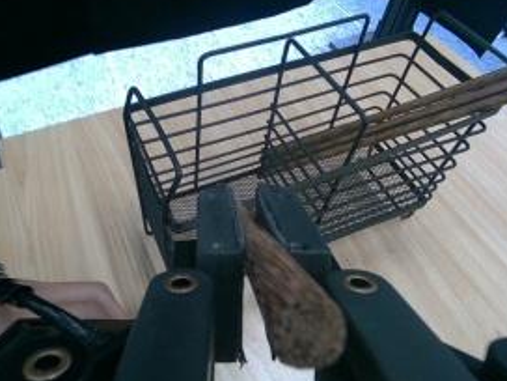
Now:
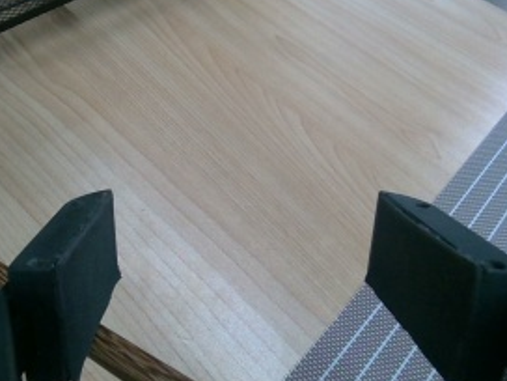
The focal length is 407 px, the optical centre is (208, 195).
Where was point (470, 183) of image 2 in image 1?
out of view
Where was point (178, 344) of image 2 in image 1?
out of view
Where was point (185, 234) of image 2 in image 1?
out of view
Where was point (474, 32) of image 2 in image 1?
out of view
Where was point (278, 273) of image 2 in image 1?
out of view
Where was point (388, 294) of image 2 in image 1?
on the gripper
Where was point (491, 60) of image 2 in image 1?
out of view
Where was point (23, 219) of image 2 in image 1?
out of view
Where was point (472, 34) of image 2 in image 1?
out of view
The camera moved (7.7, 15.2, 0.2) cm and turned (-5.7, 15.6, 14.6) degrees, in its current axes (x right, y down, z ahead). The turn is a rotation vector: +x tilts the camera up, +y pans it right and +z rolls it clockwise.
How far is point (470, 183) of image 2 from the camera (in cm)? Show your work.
In image 1: out of view, so can't triangulate
Depth: about 26.8 cm
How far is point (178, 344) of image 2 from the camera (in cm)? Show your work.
In image 1: out of view, so can't triangulate
Depth: about 19.7 cm
